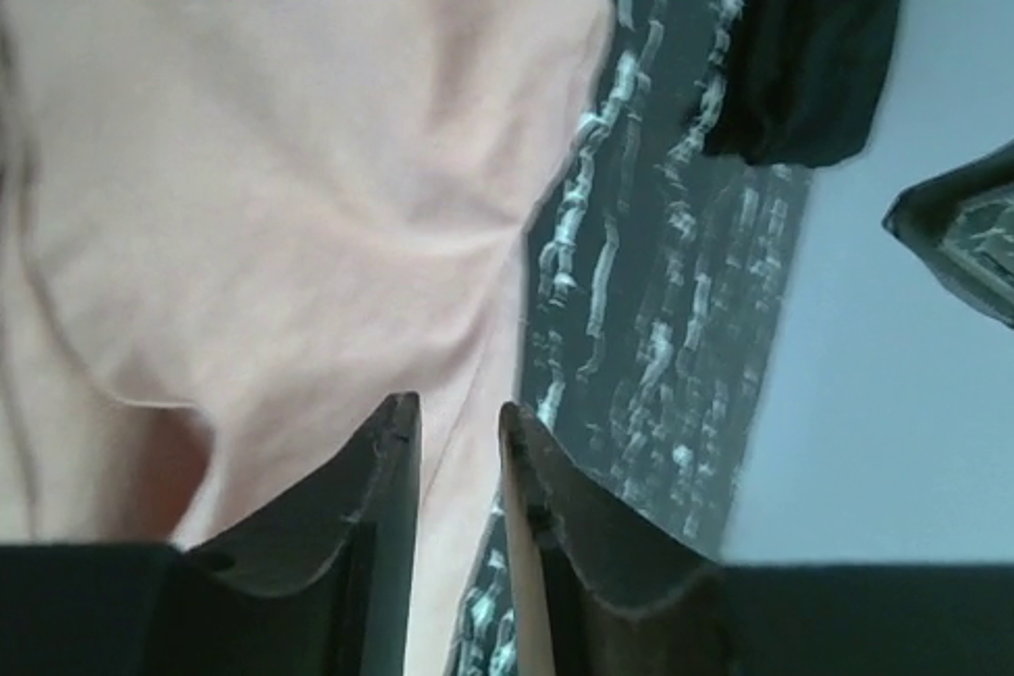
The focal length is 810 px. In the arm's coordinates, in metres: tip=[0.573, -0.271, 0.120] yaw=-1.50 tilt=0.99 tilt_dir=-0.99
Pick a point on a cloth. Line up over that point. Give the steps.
Cloth: pixel (239, 71)
Going straight down, the gripper lands at: (173, 291)
Error right in the image: about 0.015 m
Error up in the image: about 0.051 m
Image right, in the arm's axes = (cos(yaw), sin(yaw)) = (cos(-1.50), sin(-1.50)) = (0.071, -0.997)
Image up, in the arm's axes = (-sin(yaw), cos(yaw)) = (0.997, 0.071)
Move = error right * image right + error up * image up = 0.015 * (0.071, -0.997) + 0.051 * (0.997, 0.071) = (0.052, -0.011) m
Target = tip + move = (0.573, -0.271) + (0.052, -0.011) = (0.625, -0.282) m
Distance to move = sqrt(0.052^2 + (-0.011)^2) = 0.053 m
Already lined up (within 0.02 m)? 0.053 >= 0.02, so no
